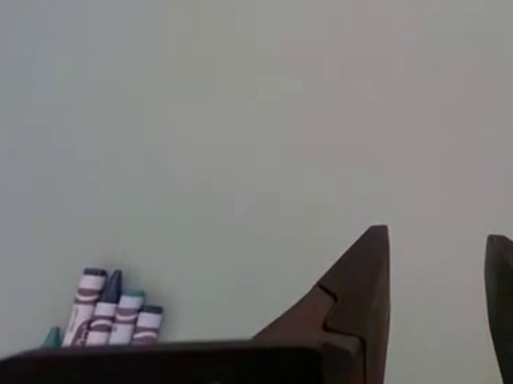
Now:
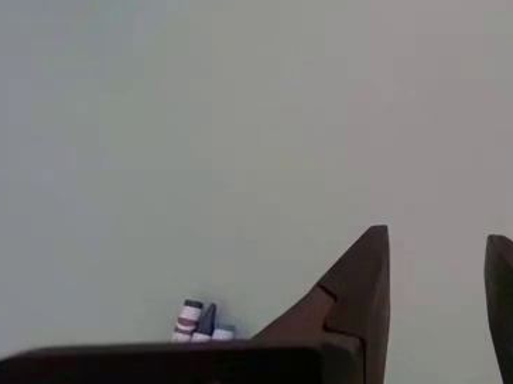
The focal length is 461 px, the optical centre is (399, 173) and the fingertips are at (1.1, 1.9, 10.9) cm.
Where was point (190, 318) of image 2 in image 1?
[91, 287]
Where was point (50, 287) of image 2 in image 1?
out of view
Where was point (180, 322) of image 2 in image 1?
[80, 293]
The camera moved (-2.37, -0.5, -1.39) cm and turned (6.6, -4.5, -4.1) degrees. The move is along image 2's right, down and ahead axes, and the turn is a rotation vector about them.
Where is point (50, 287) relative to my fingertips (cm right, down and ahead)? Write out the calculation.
Same point in image 1: out of view, so can't triangulate
Estimated depth ≈ 20.1 cm
Right of the camera ≈ -15.5 cm
Down from the camera ≈ 5.0 cm
Offset = (right, down, depth) - fingertips = (-15.5, 5.0, 20.1) - (1.1, 1.9, 10.9) = (-16.6, 3.1, 9.2) cm
Is that point where the fingertips would close? no
